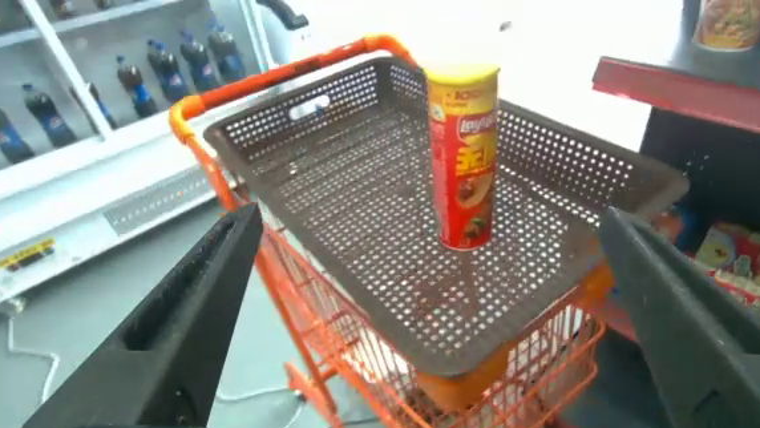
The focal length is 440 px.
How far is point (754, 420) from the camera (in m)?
0.071
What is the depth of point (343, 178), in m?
0.623
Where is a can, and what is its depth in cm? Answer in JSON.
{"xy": [463, 158], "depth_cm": 41.9}
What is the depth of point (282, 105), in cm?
65.4
